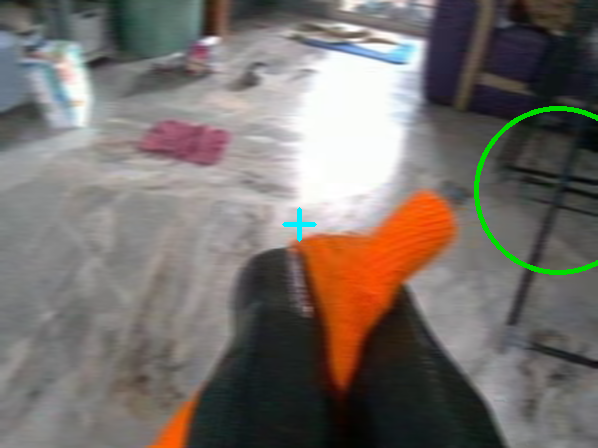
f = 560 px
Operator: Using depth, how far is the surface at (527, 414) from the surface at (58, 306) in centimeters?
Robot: 97.3
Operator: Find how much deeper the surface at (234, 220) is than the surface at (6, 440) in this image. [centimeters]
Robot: 55.8
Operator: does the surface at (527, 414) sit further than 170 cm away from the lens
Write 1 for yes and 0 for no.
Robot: 0
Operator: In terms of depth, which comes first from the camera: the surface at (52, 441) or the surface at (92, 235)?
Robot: surface at (52, 441)
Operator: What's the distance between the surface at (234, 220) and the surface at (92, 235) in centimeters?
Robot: 35.7
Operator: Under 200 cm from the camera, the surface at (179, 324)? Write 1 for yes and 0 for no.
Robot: 1
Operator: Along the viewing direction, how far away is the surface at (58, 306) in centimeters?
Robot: 113.5
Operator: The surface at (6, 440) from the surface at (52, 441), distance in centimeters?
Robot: 7.7
